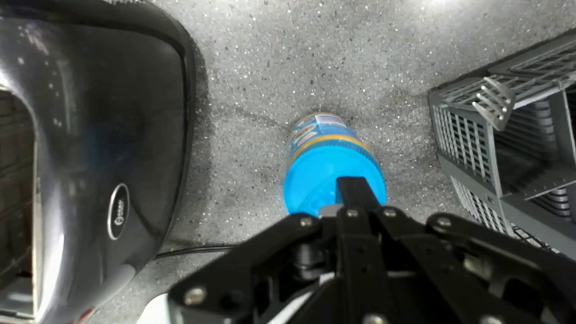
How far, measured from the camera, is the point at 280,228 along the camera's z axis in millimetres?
116

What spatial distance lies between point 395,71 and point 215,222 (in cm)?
25.7

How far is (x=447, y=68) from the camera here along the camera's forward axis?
13.04 inches

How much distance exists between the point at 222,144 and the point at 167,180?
7.5 cm

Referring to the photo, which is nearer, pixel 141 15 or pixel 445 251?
pixel 445 251

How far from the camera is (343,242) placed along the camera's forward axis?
0.101 m

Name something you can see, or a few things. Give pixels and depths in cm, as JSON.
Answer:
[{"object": "two-slot toaster", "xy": [121, 103], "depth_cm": 21.5}, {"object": "metal fork", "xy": [497, 105], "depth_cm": 19.1}, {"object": "blue screw cap", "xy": [321, 173], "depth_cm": 22.3}, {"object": "printed blue label", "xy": [317, 128], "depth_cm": 27.5}, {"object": "speckled countertop", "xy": [251, 67], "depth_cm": 32.7}]

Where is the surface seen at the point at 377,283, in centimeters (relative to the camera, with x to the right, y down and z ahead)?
(2.2, 3.0, 8.2)

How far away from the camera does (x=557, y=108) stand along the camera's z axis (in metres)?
0.243

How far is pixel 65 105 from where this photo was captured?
0.561 ft

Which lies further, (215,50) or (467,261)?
(215,50)

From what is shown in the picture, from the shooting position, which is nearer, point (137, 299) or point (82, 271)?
point (82, 271)

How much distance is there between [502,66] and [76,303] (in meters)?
0.408

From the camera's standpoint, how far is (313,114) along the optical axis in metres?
0.329

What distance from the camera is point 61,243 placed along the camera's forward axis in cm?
18.8

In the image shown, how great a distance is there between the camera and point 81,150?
0.182 metres

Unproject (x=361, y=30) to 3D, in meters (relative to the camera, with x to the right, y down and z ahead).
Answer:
(0.068, -0.127, 0.318)

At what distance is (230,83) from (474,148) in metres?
0.230
